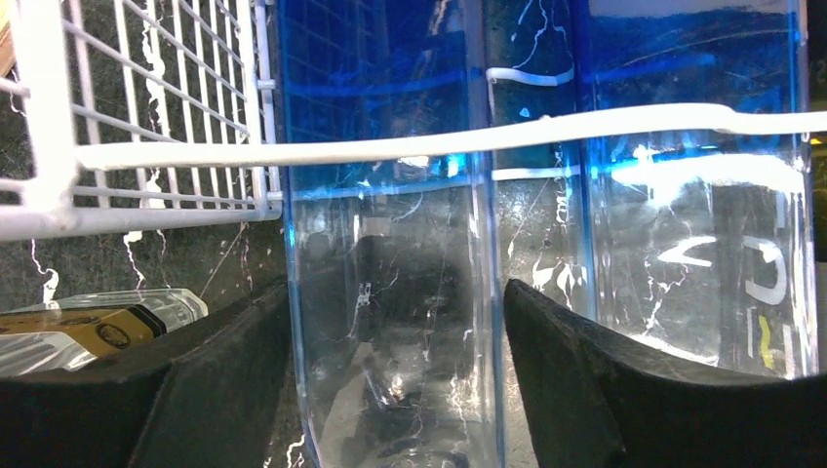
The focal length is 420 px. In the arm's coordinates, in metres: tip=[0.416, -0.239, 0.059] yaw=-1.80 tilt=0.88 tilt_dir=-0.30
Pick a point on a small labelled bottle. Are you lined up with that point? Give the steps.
Small labelled bottle: pixel (61, 333)
Where the gripper would land if it went straight down: (393, 278)
Gap right in the image ≈ -0.088 m
Gap up in the image ≈ -0.006 m
Image right, in the arm's axes = (cos(yaw), sin(yaw)) = (cos(-1.80), sin(-1.80)) = (-0.227, -0.974)
Image up, in the arm's axes = (-sin(yaw), cos(yaw)) = (0.974, -0.227)
Move = gap right × image right + gap up × image up = -0.088 × (-0.227, -0.974) + (-0.006) × (0.974, -0.227) = (0.014, 0.087) m
Goal = tip + move = (0.416, -0.239) + (0.014, 0.087) = (0.430, -0.152) m
Length of the move = √(0.014² + 0.087²) = 0.088 m
Lined up (within 0.02 m)? 0.088 ≥ 0.02, so no
